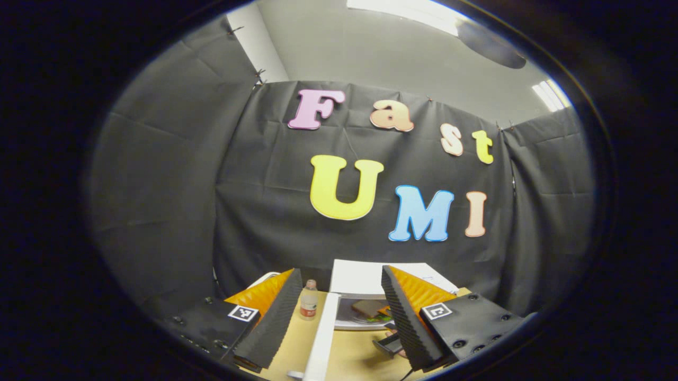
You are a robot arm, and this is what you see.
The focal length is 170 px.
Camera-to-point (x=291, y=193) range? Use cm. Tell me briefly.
Roughly 78.9 cm.
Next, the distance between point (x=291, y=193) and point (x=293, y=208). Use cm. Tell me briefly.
Somewhere around 8.2 cm.
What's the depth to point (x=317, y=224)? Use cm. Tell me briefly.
77.6 cm or so.
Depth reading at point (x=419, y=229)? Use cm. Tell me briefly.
Close to 79.8 cm.
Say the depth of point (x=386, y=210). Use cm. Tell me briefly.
Roughly 81.1 cm.
